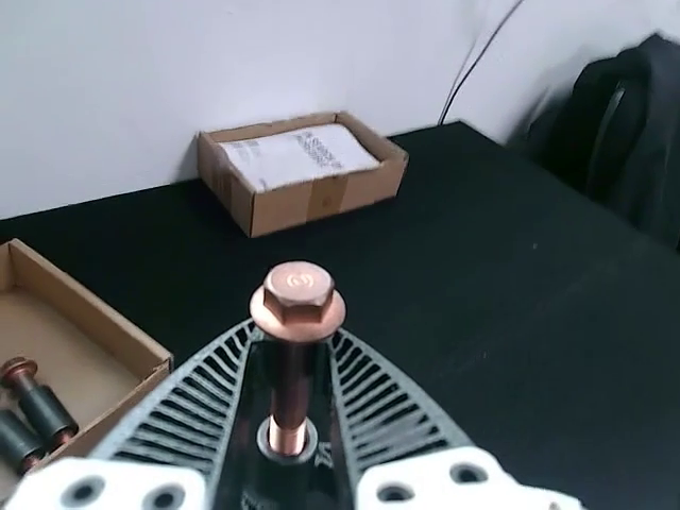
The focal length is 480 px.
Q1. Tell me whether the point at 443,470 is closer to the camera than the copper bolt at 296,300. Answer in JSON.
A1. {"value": true}

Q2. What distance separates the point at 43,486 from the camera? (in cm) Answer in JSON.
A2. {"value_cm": 7.3}

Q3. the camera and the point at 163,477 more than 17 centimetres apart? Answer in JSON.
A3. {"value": false}

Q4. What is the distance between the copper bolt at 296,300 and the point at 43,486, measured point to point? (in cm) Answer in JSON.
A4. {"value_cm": 5.9}

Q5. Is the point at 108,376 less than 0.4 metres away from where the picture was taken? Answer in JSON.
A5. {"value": true}

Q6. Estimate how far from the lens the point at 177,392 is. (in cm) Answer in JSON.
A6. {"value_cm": 10.3}

